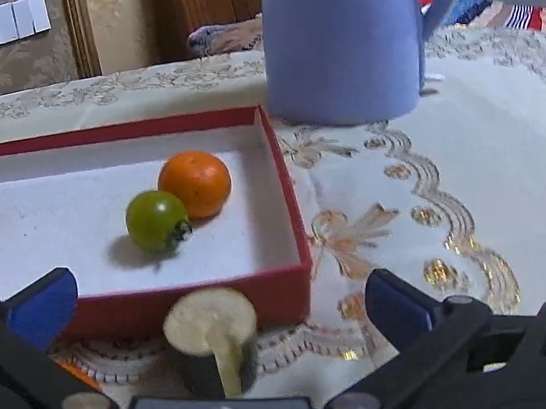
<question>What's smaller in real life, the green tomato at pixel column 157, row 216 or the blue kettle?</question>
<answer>The green tomato.</answer>
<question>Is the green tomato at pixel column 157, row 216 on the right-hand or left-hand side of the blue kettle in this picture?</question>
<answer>Left.</answer>
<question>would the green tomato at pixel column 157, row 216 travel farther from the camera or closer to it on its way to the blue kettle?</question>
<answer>Farther.</answer>
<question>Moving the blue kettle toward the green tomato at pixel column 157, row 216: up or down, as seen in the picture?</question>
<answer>Down.</answer>
